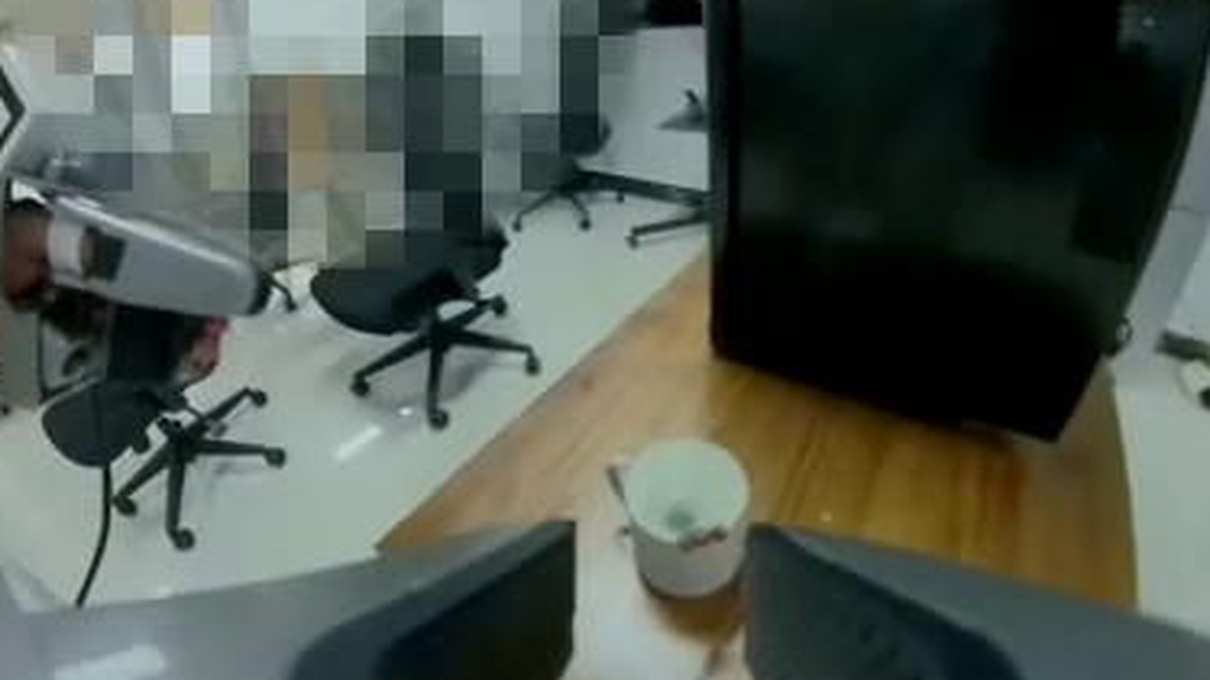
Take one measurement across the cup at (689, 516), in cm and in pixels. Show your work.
Physical size: about 7.9 cm
Endpoints: (633, 535), (750, 496)
Apparent size = sqrt((750 - 633)^2 + (535 - 496)^2) = 123 px
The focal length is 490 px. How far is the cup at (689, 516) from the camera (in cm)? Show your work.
Distance from the camera = focal length * physical size / apparent size = 490 * 7.9 / 123 = 31.5 cm
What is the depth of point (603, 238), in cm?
241.0
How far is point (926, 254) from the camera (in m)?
0.366
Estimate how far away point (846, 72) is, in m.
0.332
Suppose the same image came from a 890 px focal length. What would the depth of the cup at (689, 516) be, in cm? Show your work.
Distance from the camera = focal length * physical size / apparent size = 890 * 7.9 / 123 = 57.2 cm
